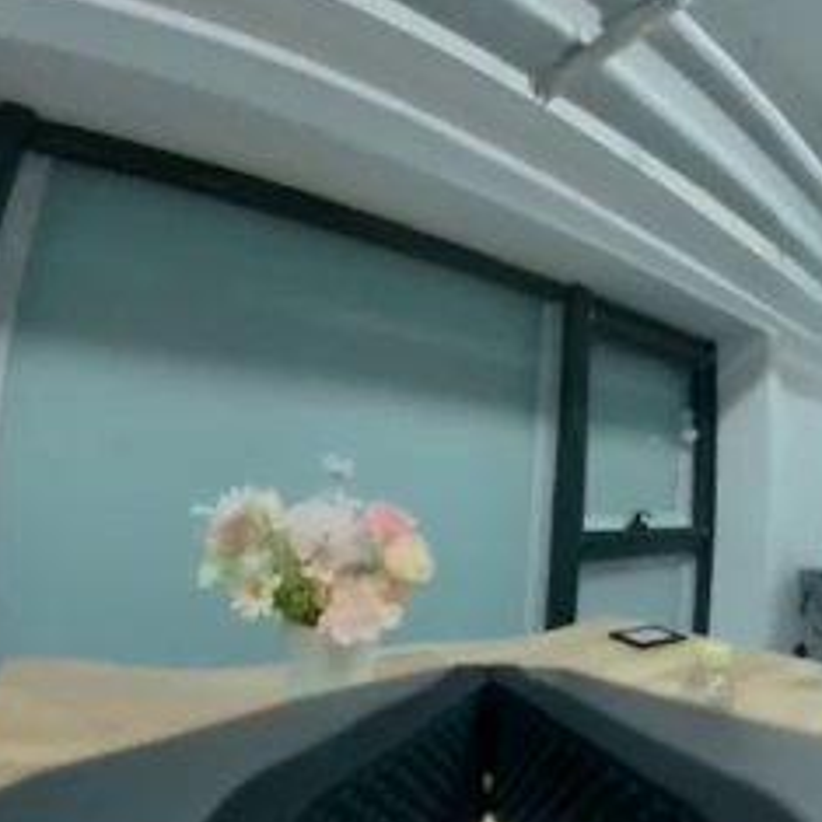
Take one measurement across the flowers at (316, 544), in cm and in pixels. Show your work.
Actual size: about 10.3 cm
Edges: (316, 494), (316, 631)
Size in pixels = 631 - 494 = 137 px
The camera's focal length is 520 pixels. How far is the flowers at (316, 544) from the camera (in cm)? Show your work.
Distance = focal length * actual size / size in pixels = 520 * 10.3 / 137 = 39.1 cm
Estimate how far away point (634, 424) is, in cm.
208.6
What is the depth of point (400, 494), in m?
1.464
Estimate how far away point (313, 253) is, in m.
1.358
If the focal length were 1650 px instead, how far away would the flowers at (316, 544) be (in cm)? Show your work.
Distance = focal length * actual size / size in pixels = 1650 * 10.3 / 137 = 124.1 cm
